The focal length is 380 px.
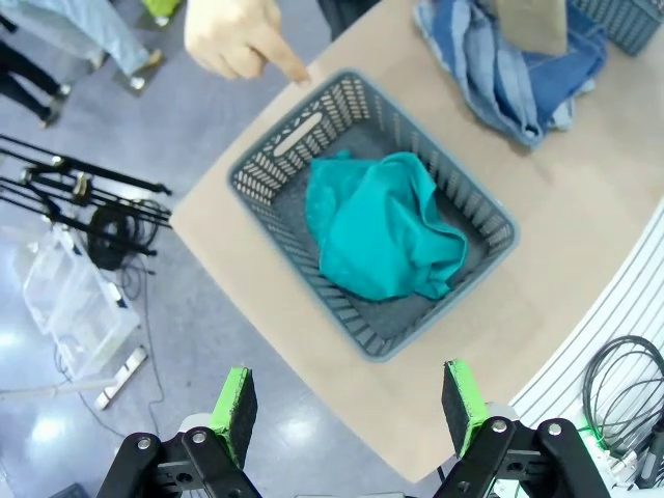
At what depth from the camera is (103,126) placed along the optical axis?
187.8 cm

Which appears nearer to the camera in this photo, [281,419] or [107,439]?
[281,419]

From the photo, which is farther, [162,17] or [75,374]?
[162,17]

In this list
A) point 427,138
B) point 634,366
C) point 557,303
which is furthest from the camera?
point 634,366

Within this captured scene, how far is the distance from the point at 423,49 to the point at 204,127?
138.4 cm

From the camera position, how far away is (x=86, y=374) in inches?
61.76

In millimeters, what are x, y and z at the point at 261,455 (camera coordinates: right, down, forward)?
(-300, 888, 1439)

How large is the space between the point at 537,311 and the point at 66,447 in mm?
2589

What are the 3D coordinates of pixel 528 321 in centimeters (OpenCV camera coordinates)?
(27.6, 9.9, 47.2)

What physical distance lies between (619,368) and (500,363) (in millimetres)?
318

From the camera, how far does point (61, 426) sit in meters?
1.727

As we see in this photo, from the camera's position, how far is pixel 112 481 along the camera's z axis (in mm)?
72

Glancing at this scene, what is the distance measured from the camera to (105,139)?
1859mm

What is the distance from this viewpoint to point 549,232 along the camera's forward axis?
478 millimetres

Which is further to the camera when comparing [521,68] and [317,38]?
[317,38]

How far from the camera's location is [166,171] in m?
1.705

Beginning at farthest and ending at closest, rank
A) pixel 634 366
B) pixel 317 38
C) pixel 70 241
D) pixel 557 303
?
1. pixel 70 241
2. pixel 317 38
3. pixel 634 366
4. pixel 557 303

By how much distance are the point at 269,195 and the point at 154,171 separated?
56.95 inches

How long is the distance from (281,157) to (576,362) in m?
0.614

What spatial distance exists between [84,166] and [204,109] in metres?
0.743

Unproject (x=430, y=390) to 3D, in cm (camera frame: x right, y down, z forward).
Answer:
(13.9, 19.8, 49.4)

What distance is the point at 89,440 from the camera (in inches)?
65.29

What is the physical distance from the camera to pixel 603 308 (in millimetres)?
560
